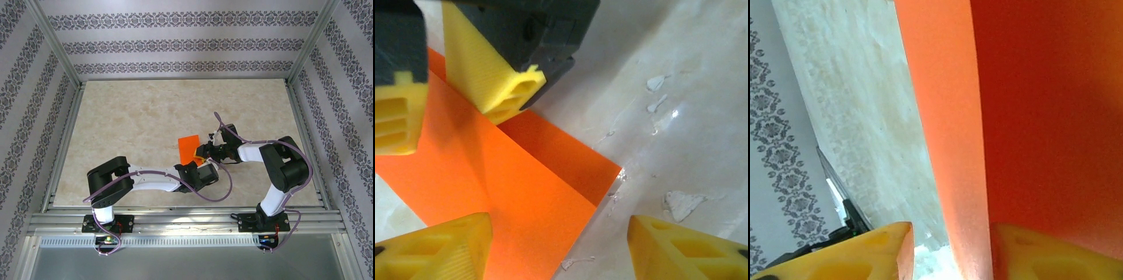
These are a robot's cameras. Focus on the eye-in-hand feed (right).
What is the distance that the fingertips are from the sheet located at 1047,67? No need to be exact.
That's about 5 cm.
